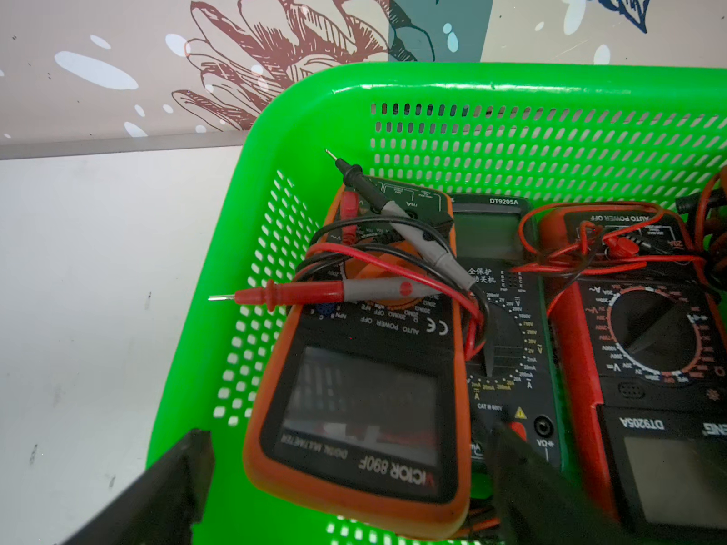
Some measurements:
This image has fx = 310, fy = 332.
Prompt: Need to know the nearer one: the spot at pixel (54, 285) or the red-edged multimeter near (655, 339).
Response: Pretty sure it's the red-edged multimeter near (655, 339).

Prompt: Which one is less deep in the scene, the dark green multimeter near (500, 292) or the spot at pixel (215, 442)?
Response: I'd say the spot at pixel (215, 442).

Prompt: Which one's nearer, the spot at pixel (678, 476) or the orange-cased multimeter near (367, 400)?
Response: The orange-cased multimeter near (367, 400) is closest.

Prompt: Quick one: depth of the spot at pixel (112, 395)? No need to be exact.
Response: Looks like 21 cm.

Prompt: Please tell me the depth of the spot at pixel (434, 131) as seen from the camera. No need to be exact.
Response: Roughly 21 cm from the viewpoint.

